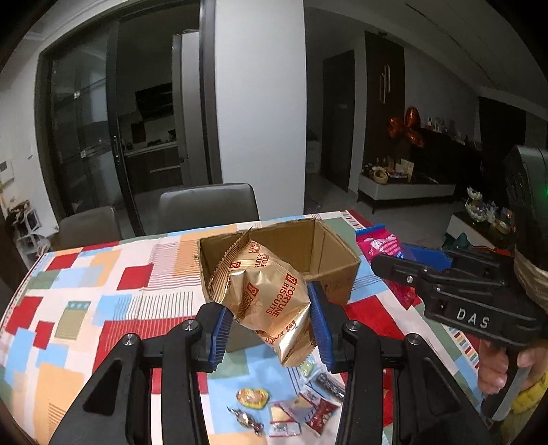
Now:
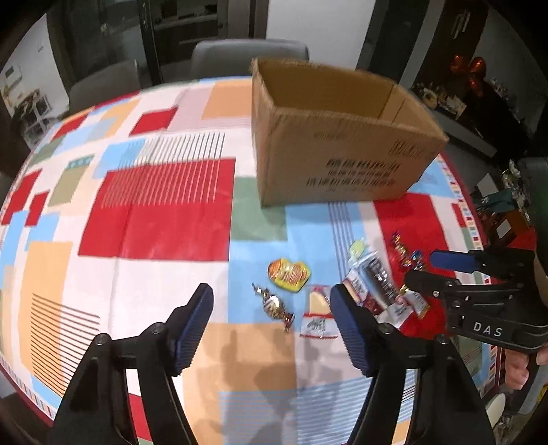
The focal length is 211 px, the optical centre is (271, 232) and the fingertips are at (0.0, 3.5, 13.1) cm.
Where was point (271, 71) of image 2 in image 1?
[211, 246]
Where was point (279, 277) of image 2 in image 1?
[245, 400]
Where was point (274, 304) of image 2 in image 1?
[245, 418]
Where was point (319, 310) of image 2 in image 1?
[280, 418]
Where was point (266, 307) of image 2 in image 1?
[239, 421]
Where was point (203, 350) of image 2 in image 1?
out of view
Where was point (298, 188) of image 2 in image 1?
[252, 334]
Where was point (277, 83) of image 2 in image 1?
[216, 255]
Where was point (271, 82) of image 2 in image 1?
[210, 258]
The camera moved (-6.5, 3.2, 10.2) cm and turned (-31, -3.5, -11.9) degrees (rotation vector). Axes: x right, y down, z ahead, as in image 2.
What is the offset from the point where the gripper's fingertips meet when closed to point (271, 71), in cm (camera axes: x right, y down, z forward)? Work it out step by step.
In image 1: (211, 246)
Lens distortion: too large to triangulate
Estimated depth ≈ 22.3 cm
Right of the camera ≈ 0.1 cm
Down from the camera ≈ -21.7 cm
From the fingertips = (right, down, depth) − fingertips = (0.1, -21.7, 22.3) − (0.0, 3.5, 13.1) = (0.1, -25.2, 9.2) cm
Is that point where the fingertips would close? no
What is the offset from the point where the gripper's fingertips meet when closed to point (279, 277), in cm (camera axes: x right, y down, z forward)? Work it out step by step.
In image 1: (245, 400)
Lens distortion: too large to triangulate
Estimated depth ≈ 22.8 cm
Right of the camera = (x − centre x) × depth ÷ focal length = (279 − 271) × 22.8 ÷ 211 = 0.9 cm
Down from the camera = (y − centre y) × depth ÷ focal length = (277 − 232) × 22.8 ÷ 211 = 4.9 cm
From the fingertips = (right, down, depth) − fingertips = (0.9, 4.9, 22.8) − (0.0, 3.5, 13.1) = (0.9, 1.4, 9.7) cm
Is that point where the fingertips would close? no
